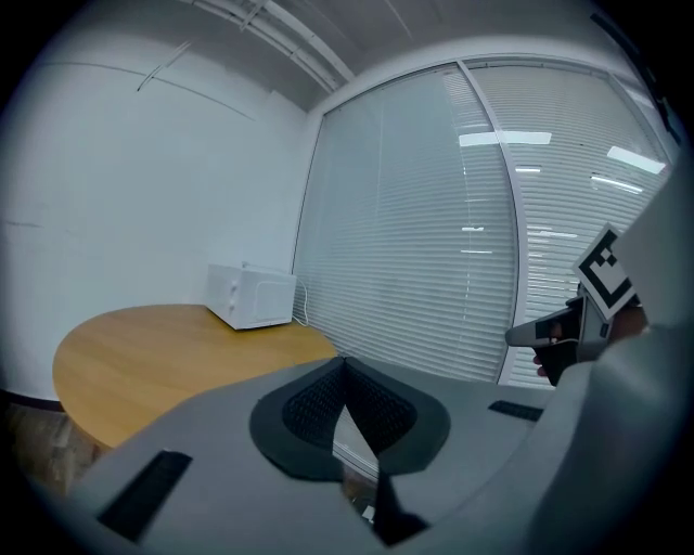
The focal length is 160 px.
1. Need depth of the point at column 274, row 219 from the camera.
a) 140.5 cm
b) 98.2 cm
b) 98.2 cm
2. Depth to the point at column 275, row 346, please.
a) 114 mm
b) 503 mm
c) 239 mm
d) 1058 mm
b) 503 mm
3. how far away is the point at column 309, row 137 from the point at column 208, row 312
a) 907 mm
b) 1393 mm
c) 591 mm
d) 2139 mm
b) 1393 mm
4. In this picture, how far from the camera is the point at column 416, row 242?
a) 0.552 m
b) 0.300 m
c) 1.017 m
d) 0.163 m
a) 0.552 m
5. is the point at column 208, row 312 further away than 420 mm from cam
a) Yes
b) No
a) Yes
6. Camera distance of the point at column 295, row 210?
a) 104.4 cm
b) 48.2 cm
a) 104.4 cm
